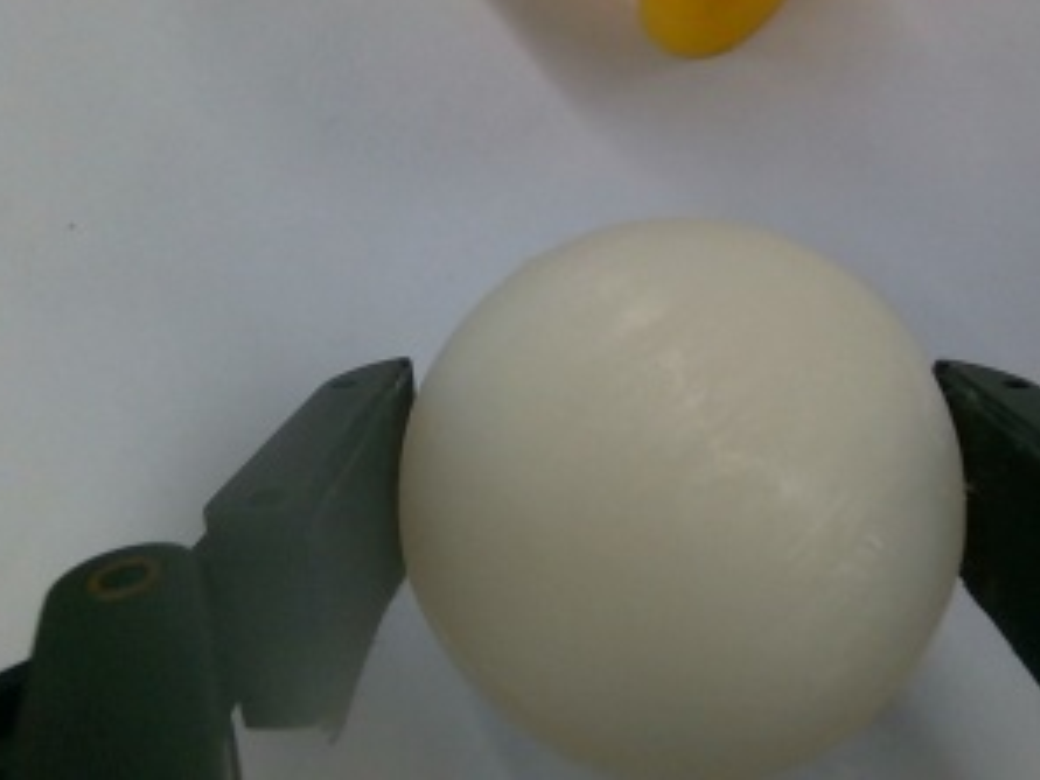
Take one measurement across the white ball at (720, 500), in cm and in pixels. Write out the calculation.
Physical span ≈ 6.0 cm
Opposite edges: (404, 500), (961, 500)
Span in the image = 961 - 404 = 557 px
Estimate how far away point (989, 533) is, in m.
0.083
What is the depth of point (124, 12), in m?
0.194
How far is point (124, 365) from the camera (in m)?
0.161
